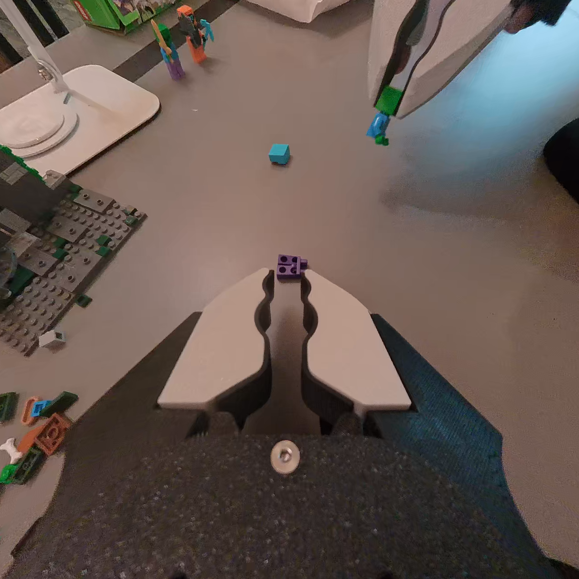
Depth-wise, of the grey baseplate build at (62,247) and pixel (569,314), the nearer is pixel (569,314).
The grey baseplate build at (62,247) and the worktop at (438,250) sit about 289 millimetres from each other.
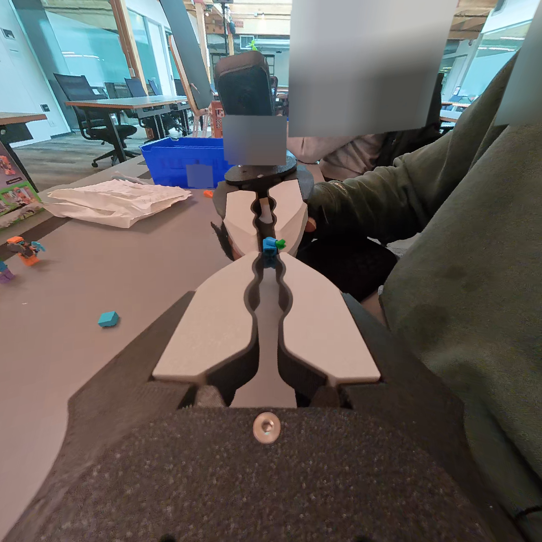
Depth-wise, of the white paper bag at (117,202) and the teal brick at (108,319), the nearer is the teal brick.
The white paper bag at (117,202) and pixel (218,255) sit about 256 millimetres from each other.
